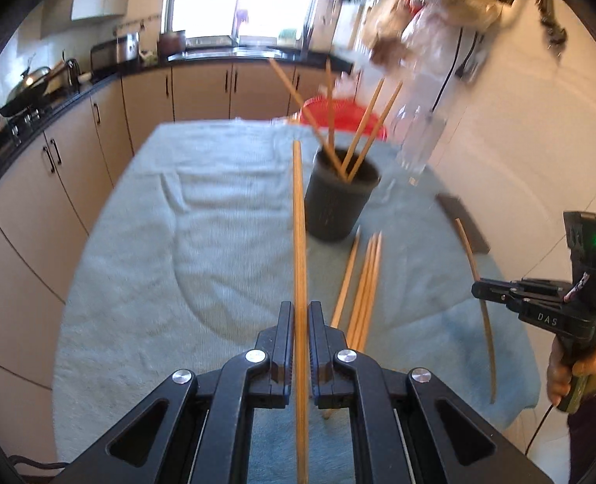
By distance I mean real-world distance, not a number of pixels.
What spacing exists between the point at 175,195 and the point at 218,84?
1194mm

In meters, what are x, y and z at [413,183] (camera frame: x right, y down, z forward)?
(0.245, -0.125, 0.458)

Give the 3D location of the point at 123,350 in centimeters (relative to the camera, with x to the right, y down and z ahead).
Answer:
(-16.8, 10.2, 16.5)

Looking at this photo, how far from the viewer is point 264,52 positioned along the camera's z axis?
1.132 m

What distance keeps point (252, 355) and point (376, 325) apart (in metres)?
0.197

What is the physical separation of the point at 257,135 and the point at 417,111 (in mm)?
362

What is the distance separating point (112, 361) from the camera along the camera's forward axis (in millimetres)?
155

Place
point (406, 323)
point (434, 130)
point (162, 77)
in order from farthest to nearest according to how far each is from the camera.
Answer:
1. point (162, 77)
2. point (434, 130)
3. point (406, 323)

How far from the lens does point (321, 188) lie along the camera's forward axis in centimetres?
25.5

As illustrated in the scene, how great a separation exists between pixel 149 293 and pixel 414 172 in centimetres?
56.0

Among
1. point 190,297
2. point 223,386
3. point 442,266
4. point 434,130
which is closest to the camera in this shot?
point 223,386

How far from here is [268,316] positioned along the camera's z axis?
0.226 m

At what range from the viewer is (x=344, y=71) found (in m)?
1.140

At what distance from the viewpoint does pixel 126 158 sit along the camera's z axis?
1.216m

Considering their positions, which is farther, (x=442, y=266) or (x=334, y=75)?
(x=334, y=75)

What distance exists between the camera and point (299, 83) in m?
1.184

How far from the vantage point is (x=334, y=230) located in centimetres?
28.9

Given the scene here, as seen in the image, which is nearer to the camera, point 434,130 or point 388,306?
point 388,306

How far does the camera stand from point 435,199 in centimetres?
43.8

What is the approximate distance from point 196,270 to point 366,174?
227 mm

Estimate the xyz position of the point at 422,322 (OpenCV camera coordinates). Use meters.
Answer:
(0.149, 0.096, 0.248)

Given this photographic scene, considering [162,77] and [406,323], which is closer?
[406,323]

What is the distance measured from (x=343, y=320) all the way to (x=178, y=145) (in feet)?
1.386
